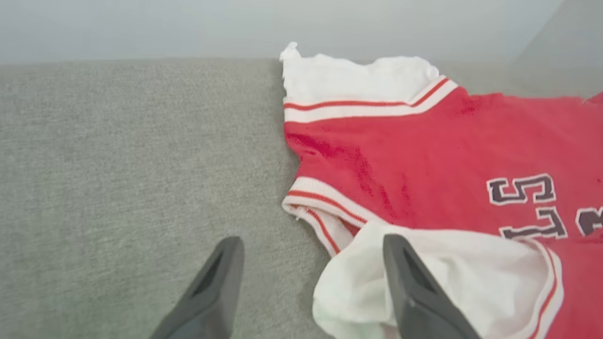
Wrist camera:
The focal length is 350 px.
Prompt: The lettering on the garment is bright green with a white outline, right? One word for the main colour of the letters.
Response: Black

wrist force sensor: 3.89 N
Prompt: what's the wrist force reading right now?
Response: The wrist force sensor reads 3.89 N.

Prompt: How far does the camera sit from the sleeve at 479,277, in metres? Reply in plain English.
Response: About 0.175 m.

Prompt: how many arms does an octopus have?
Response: An octopus has eight arms.

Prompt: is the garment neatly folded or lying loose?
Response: It's lying loose and rumpled.

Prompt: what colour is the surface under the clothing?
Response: The surface is grey.

